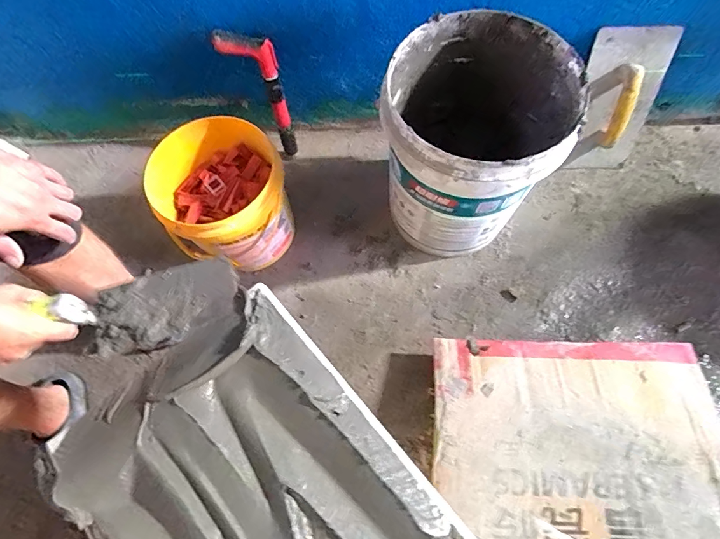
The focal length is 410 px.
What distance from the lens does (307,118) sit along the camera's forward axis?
3.351 feet

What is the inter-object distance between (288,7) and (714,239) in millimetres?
1031

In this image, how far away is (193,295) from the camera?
0.52 meters

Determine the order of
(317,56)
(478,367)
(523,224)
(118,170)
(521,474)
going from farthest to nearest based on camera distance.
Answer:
(118,170) > (523,224) > (317,56) > (478,367) > (521,474)

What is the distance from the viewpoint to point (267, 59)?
83.1 centimetres

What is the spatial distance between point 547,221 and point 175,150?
805 mm

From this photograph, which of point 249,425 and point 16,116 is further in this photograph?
point 16,116

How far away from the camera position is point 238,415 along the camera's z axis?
17.48 inches

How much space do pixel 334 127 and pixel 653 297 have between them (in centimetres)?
82.2

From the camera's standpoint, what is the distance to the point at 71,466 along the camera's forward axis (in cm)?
42.7

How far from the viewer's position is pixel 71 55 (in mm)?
859

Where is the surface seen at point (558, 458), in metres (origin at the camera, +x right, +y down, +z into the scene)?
(0.328, 0.313, 0.676)

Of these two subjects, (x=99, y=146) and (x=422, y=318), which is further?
(x=99, y=146)

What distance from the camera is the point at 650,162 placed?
0.98 m

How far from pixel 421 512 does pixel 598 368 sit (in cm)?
50.6

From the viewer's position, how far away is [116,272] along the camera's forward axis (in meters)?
0.66

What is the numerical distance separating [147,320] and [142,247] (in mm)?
612

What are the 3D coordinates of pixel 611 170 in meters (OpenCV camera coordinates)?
(0.606, -0.238, 0.984)

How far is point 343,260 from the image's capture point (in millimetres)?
925

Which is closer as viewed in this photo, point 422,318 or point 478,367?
point 478,367

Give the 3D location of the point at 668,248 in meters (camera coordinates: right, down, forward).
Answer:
(0.683, -0.046, 0.904)

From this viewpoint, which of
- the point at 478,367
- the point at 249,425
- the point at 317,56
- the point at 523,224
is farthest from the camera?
the point at 523,224

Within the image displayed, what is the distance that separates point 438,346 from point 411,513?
40.2 cm
